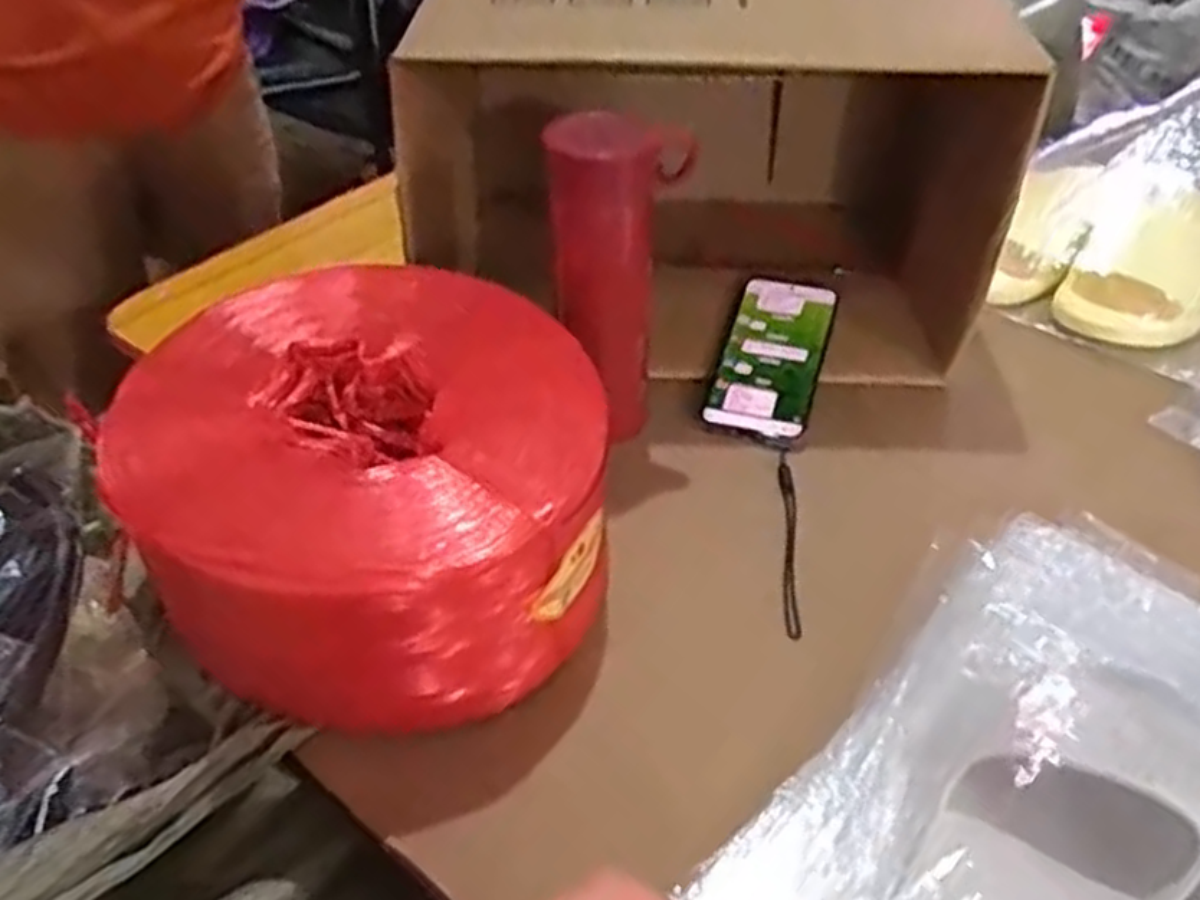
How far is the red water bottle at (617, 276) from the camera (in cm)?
66.5
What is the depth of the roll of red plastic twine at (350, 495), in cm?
57.7
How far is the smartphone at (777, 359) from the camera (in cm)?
75.0
